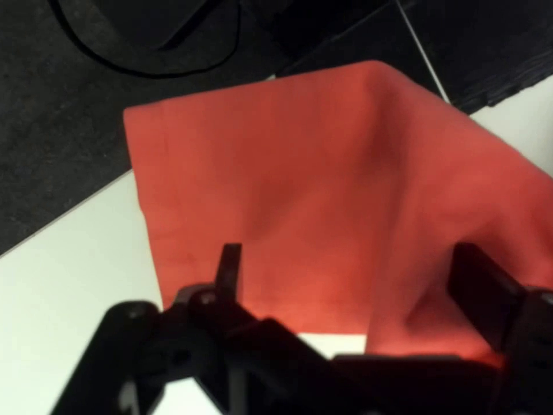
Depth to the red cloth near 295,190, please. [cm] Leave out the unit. 17.2
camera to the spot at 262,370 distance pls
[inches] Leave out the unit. 3.4
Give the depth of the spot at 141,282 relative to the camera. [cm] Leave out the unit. 20.7
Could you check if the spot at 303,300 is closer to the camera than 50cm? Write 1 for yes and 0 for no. 1
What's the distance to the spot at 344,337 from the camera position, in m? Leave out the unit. 0.191
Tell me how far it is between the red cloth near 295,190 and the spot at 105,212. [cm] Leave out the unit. 9.5
